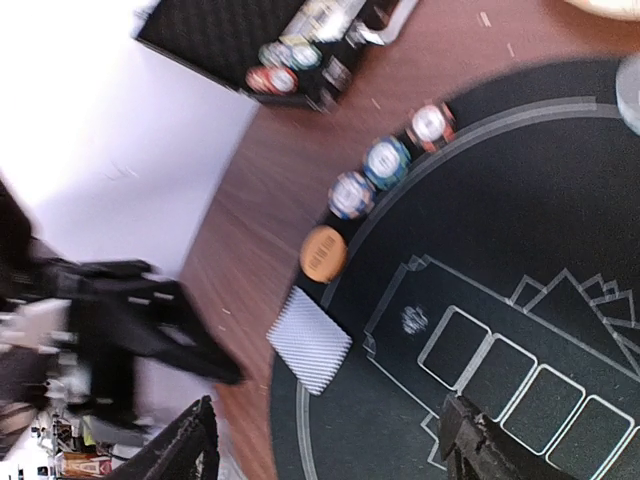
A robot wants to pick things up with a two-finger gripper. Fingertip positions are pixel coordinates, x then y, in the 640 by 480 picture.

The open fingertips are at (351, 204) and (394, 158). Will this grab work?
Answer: No

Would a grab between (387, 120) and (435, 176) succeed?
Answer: No

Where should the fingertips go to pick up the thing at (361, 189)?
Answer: [[361, 162], [385, 204]]

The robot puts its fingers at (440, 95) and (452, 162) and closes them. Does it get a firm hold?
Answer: Yes

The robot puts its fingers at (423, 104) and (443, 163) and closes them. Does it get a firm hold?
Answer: Yes

